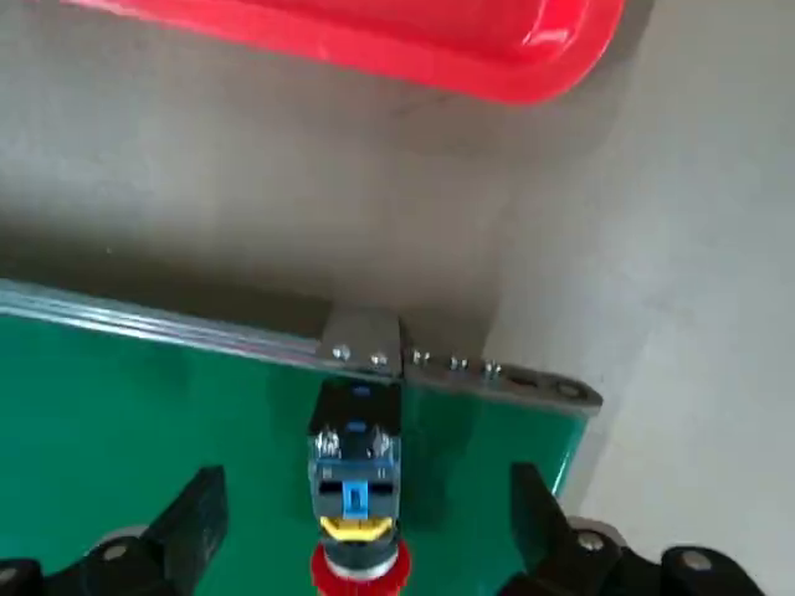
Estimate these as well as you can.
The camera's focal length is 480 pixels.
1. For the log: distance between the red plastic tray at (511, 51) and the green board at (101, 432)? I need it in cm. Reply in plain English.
23.0 centimeters
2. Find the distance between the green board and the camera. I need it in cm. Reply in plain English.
The camera is 19.0 centimeters from the green board.
